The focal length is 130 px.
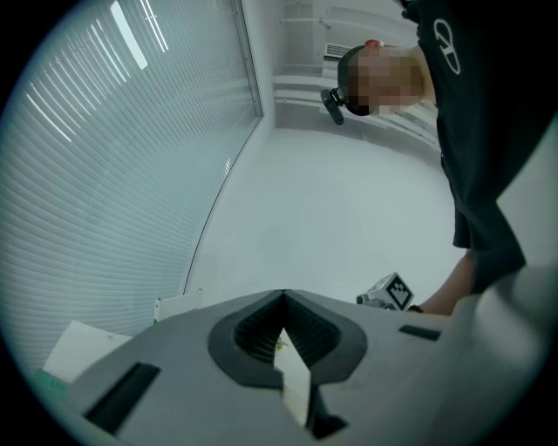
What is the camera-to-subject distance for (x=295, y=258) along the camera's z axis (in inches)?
35.33

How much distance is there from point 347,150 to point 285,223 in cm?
105.8

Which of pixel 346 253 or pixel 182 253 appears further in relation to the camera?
pixel 346 253

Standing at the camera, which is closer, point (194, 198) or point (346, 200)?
point (194, 198)

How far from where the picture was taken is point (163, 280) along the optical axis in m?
0.460

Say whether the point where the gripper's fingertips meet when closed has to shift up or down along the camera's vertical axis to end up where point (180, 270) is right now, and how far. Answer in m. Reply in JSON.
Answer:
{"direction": "down", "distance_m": 0.197}

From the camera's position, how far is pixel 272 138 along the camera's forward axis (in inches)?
52.88

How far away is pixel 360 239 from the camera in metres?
0.900

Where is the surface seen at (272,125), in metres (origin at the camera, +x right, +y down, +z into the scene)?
(-0.091, -1.142, 1.326)

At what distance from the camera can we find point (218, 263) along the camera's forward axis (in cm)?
90.2

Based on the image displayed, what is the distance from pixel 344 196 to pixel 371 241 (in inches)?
16.78

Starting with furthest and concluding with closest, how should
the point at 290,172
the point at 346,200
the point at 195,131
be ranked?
the point at 290,172 > the point at 346,200 > the point at 195,131

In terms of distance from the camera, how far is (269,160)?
121.7cm

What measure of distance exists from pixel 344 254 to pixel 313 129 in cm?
144.0

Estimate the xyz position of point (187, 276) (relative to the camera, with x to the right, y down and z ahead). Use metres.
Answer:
(-0.507, 0.297, 0.605)

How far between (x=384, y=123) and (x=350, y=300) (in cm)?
181.6

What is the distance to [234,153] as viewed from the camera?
84.2cm

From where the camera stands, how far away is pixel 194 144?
511 millimetres

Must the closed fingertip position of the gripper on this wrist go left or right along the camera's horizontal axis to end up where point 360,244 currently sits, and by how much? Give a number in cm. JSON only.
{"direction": "right", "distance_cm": 59.2}

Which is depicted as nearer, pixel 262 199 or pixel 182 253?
pixel 182 253

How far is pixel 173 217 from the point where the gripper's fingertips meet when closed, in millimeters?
632

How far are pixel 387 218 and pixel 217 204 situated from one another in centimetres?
131.3

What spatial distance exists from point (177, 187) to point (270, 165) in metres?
0.890

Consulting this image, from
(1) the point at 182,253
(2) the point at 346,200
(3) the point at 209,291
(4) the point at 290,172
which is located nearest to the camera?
(1) the point at 182,253

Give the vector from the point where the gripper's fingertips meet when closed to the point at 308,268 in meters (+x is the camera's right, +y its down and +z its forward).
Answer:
(0.184, 0.265, 0.756)

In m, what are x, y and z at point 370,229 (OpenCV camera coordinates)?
(0.707, 0.055, 0.918)

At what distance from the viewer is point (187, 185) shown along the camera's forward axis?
544mm
